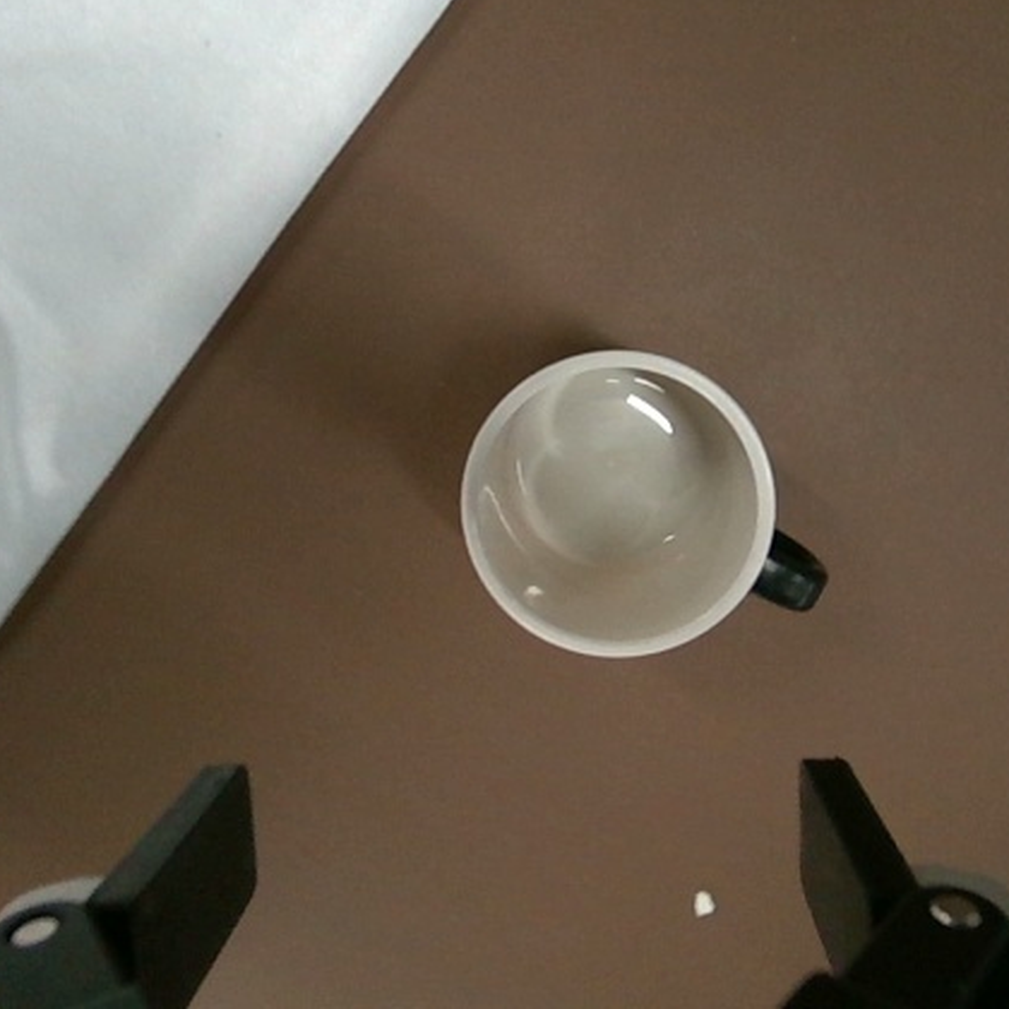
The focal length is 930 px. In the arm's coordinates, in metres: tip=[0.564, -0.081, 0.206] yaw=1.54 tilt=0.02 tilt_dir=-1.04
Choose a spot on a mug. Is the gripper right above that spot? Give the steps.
Mug: at (618, 486)
Spot straight below the gripper: (565, 525)
Error right in the image: about 0.021 m
Error up in the image: about 0.015 m
Image right, in the arm's axes = (cos(yaw), sin(yaw)) = (cos(1.54), sin(1.54)) = (0.031, 1.000)
Image up, in the arm's axes = (-sin(yaw), cos(yaw)) = (-1.000, 0.031)
Move = error right * image right + error up * image up = 0.021 * (0.031, 1.000) + 0.015 * (-1.000, 0.031) = (-0.014, 0.021) m
Target = tip + move = (0.564, -0.081) + (-0.014, 0.021) = (0.550, -0.060) m
Distance to move = sqrt((-0.014)^2 + 0.021^2) = 0.025 m
Lined up (within 0.02 m)? 0.025 >= 0.02, so no
